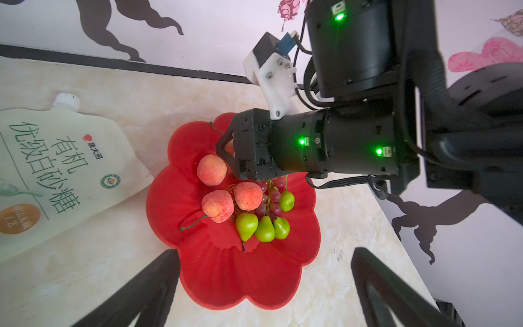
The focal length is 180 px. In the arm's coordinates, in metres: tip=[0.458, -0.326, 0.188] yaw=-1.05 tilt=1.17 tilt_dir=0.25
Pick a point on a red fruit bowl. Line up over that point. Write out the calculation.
Red fruit bowl: pixel (226, 275)
Going straight down, the gripper lands at: (195, 279)
Gap right in the picture ~ 0.040 m
Gap up in the picture ~ 0.006 m
Picture right, in the arm's axes = (cos(yaw), sin(yaw)) = (cos(-1.05), sin(-1.05)) = (0.498, -0.867)
Picture up, in the arm's axes = (-sin(yaw), cos(yaw)) = (0.867, 0.498)
Move = gap right * picture right + gap up * picture up = 0.040 * (0.498, -0.867) + 0.006 * (0.867, 0.498) = (0.025, -0.032) m
Goal = tip + move = (0.458, -0.326) + (0.025, -0.032) = (0.483, -0.358) m
Length of the move = sqrt(0.025**2 + (-0.032)**2) = 0.041 m
Lined up before the move (within 0.02 m)? 0.041 >= 0.02, so no
